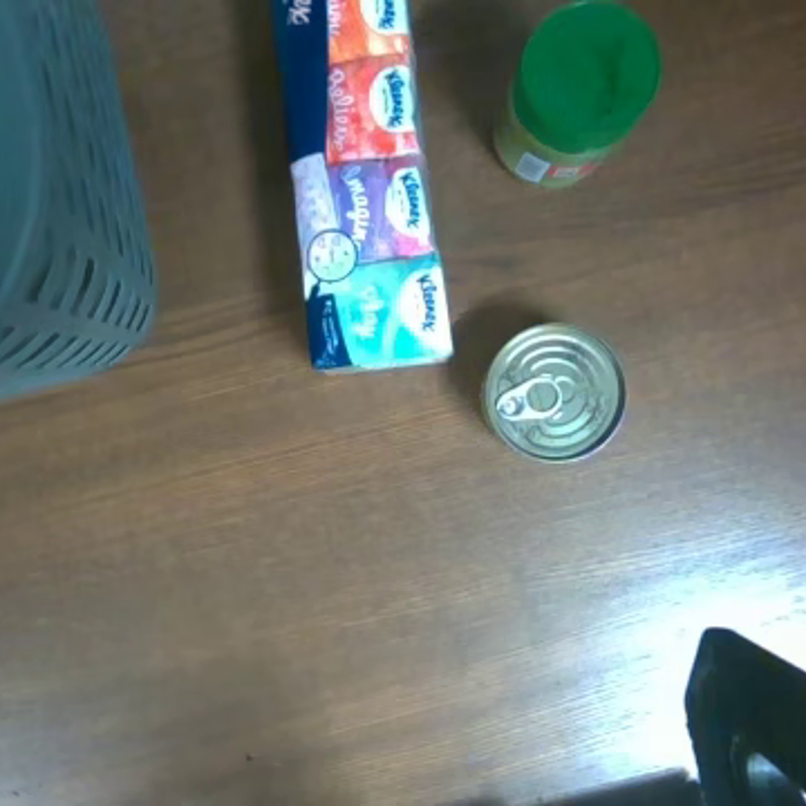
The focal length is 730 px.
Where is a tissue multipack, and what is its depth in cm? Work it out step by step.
Location: (366, 182)
Opposite edges: (293, 189), (425, 174)
Span in pixels = sqrt((425 - 293)^2 + (189 - 174)^2) = 133 px
True span ≈ 6.9 cm
Distance from the camera = focal length * true span / span in pixels = 730 * 6.9 / 133 = 37.9 cm
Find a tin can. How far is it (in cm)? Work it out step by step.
Location: (554, 392)
Opposite edges: (492, 361), (616, 423)
Span in pixels = sqrt((616 - 492)^2 + (423 - 361)^2) = 139 px
True span ≈ 7.5 cm
Distance from the camera = focal length * true span / span in pixels = 730 * 7.5 / 139 = 39.4 cm
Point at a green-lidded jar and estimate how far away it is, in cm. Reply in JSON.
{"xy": [585, 83], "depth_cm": 34.7}
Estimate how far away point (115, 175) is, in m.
0.339
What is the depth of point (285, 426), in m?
0.437
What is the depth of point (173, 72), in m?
0.448
